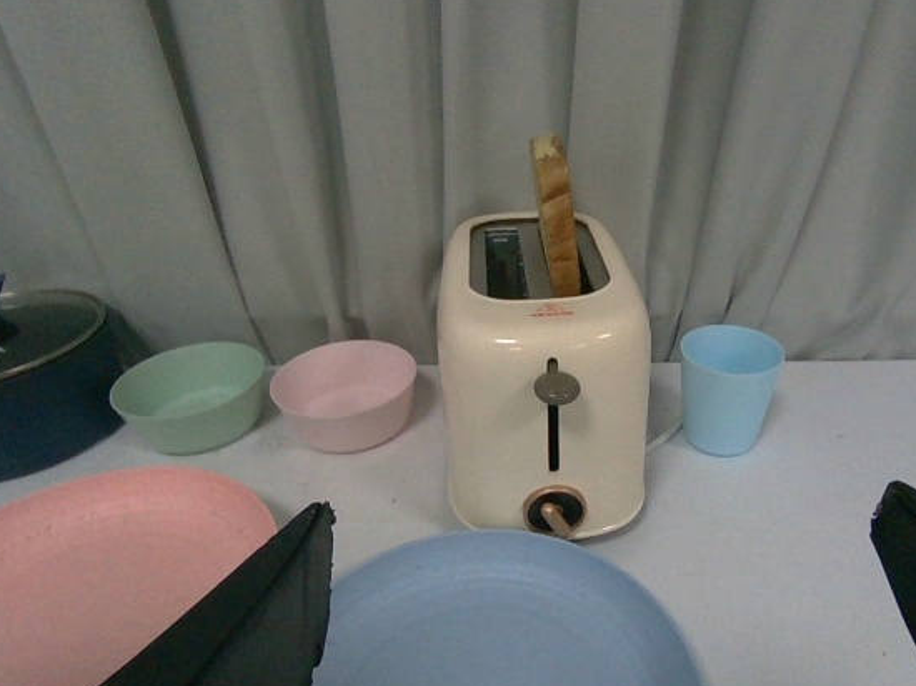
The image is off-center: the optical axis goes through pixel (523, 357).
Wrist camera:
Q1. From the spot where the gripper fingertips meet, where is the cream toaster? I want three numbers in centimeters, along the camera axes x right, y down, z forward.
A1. (0.3, -1.6, 26.2)

